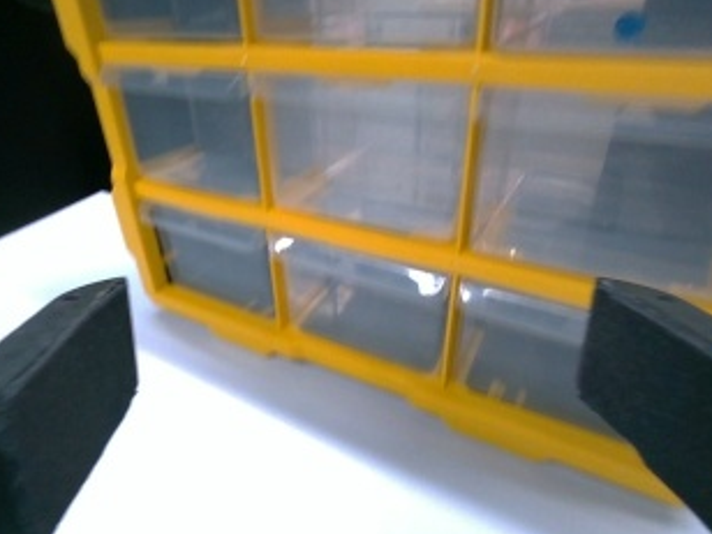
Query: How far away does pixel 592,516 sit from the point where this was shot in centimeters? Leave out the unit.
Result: 26.7
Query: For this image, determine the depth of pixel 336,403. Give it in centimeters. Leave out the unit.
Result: 33.1
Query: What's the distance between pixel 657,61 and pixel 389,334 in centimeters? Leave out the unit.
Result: 19.5
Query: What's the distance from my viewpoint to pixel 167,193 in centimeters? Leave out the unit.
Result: 34.2
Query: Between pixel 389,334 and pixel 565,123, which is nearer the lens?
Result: pixel 565,123
